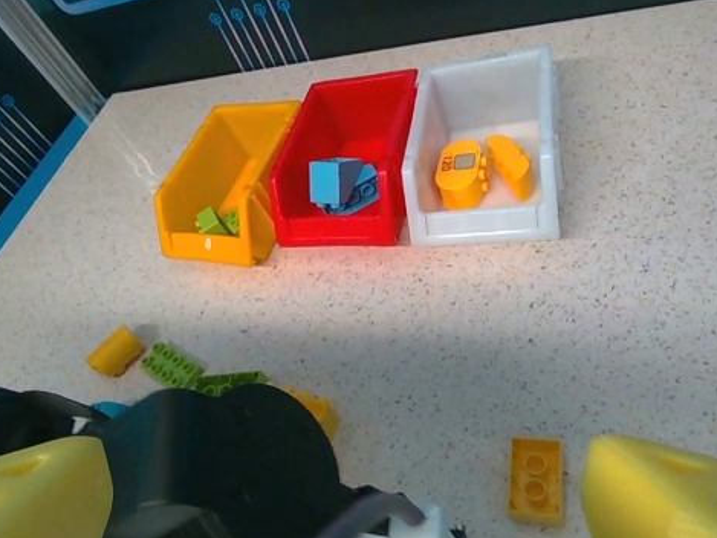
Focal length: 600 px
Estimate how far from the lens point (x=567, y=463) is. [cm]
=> 39.9
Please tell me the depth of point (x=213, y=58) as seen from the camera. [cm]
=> 86.1
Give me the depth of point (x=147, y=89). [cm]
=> 93.5
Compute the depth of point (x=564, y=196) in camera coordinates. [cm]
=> 52.8
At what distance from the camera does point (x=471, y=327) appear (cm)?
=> 48.3
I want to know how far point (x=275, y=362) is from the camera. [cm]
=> 52.7
